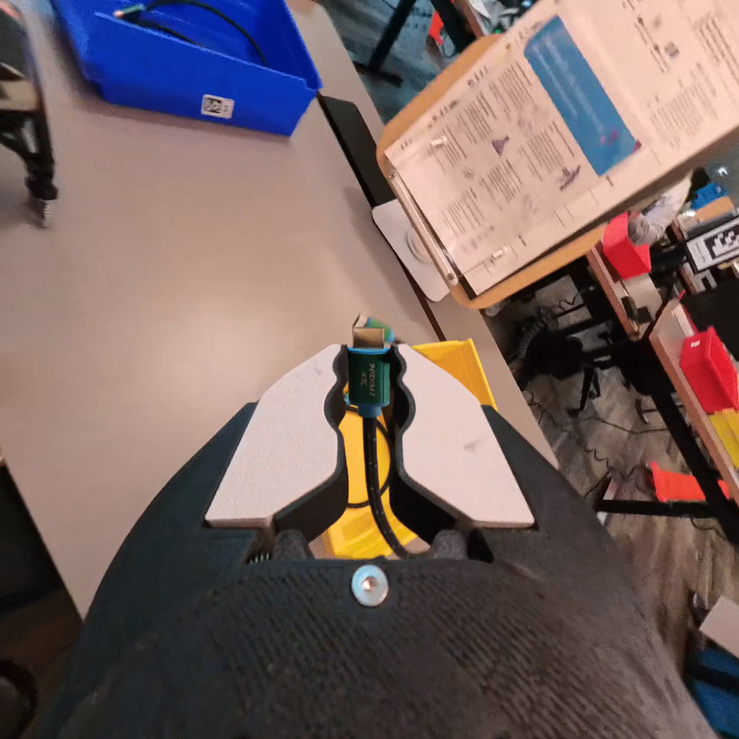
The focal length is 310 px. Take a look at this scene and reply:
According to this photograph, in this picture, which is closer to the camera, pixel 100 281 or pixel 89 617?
pixel 89 617

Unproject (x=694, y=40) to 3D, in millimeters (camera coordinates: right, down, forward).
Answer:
(403, -408, 385)

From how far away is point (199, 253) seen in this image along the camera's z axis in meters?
0.403

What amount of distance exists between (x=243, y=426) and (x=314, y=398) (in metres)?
0.022

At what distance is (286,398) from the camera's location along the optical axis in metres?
0.096

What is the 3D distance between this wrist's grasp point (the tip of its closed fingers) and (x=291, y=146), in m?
0.578

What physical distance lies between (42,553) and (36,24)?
59.8 centimetres

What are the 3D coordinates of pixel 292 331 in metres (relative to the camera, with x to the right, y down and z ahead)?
(-0.110, -0.054, 0.444)

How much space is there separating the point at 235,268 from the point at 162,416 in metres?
0.214

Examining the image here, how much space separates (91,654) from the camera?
0.046 m

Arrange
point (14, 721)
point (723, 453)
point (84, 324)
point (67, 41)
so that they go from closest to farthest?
point (84, 324), point (67, 41), point (14, 721), point (723, 453)

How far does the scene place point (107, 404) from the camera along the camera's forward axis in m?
0.308

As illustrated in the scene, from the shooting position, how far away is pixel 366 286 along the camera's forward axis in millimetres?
551

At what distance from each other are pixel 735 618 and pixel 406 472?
3.640 metres

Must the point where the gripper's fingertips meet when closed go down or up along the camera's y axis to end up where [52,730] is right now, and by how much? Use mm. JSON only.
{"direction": "down", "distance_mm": 54}

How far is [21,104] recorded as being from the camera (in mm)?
231

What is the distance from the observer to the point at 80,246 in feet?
1.097

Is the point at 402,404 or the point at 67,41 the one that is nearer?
the point at 402,404

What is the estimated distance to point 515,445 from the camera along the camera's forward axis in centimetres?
8.0

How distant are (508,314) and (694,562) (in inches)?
112.23

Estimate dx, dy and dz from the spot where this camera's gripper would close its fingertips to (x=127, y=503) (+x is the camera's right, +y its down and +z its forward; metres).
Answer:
(-0.230, 0.135, 0.150)

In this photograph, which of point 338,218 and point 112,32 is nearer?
point 112,32

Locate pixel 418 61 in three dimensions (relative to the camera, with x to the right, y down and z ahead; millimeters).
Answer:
(423, -2641, 2654)

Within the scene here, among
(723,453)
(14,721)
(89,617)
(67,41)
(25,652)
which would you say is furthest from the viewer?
(723,453)

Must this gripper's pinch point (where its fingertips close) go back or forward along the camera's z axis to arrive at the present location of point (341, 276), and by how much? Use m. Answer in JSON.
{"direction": "forward", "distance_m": 0.381}

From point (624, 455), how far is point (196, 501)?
3416mm

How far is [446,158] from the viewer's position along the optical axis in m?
0.489
